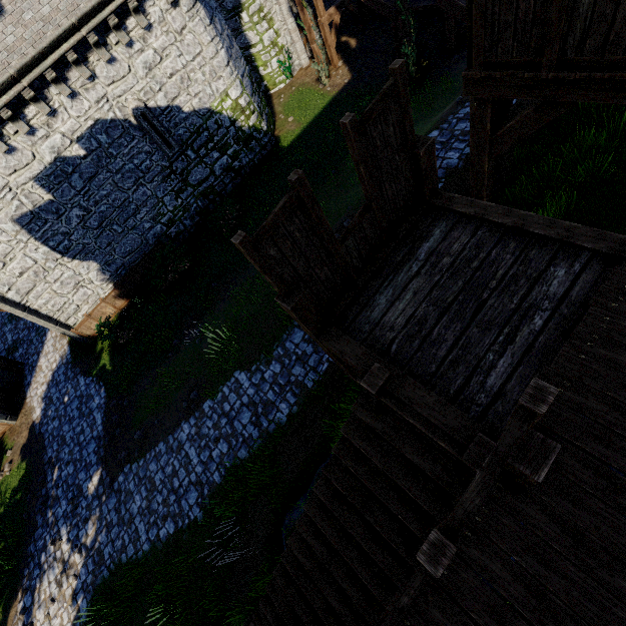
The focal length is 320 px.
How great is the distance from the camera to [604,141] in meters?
6.36

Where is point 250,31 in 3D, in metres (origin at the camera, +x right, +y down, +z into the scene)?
(-3.70, -16.78, 19.00)

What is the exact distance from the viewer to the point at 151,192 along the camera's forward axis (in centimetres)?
1522

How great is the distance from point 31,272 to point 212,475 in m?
11.7

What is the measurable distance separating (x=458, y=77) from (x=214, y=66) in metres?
10.7

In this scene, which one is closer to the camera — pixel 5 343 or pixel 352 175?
pixel 352 175

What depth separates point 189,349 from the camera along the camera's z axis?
40.9 ft

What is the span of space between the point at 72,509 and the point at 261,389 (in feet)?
29.6

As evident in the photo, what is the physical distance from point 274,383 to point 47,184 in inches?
477

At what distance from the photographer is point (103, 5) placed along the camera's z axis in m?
11.1

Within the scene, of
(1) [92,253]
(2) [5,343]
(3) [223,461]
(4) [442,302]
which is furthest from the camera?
(2) [5,343]

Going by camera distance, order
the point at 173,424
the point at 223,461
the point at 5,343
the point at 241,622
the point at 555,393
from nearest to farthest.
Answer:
the point at 555,393
the point at 241,622
the point at 223,461
the point at 173,424
the point at 5,343

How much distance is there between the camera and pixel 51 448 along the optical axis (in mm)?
13680

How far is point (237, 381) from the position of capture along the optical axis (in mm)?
10146

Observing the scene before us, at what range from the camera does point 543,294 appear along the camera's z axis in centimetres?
415

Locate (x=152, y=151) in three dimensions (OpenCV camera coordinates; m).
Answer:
(-7.26, -7.31, 14.48)

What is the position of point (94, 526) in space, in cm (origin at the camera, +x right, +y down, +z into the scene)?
(-747, 731, 1102)

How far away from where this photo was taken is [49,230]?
43.4ft

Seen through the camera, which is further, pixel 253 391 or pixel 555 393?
pixel 253 391

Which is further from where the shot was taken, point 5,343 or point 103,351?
point 5,343

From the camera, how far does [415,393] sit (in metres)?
4.10

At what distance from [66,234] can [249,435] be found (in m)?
12.0

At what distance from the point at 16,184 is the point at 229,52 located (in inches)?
433
